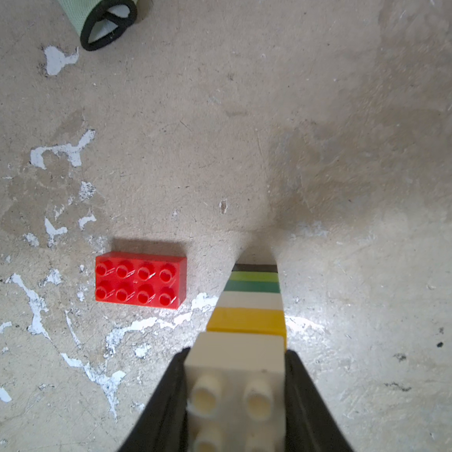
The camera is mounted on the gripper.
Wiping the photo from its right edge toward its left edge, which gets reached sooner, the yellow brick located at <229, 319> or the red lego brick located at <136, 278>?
the yellow brick
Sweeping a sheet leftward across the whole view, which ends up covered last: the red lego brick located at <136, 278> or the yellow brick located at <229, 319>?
the red lego brick
